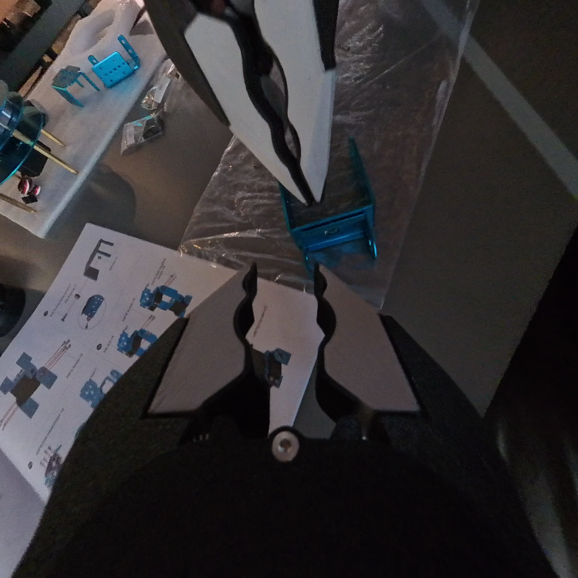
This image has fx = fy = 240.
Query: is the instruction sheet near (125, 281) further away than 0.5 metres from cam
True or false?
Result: False
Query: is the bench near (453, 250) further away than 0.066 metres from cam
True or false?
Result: True
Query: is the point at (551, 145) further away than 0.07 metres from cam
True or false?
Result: True
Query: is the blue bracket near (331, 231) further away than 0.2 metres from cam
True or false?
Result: False
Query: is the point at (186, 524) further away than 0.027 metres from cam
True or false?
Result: True
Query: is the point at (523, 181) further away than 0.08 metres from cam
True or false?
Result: True
